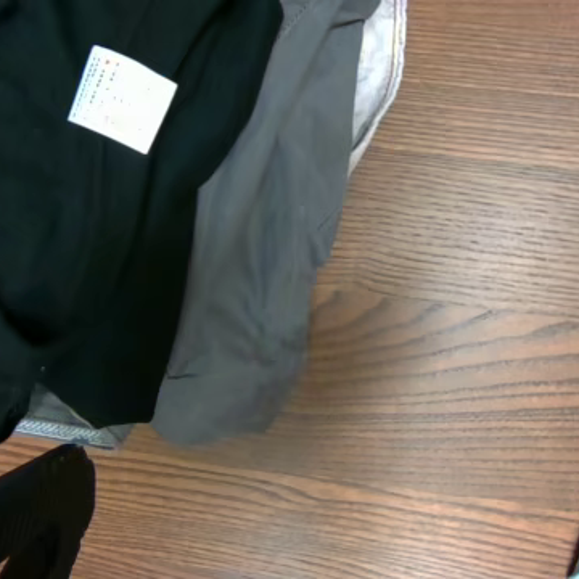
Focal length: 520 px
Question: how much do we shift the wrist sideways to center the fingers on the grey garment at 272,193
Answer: left 3.2 centimeters

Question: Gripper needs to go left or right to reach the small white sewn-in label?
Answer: left

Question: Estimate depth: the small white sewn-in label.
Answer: 17.4 centimeters

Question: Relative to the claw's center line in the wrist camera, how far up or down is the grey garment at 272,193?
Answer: up 0.7 centimeters

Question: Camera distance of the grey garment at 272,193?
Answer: 23.7 centimeters

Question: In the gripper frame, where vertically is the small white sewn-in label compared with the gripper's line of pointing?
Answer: up 5.3 centimeters

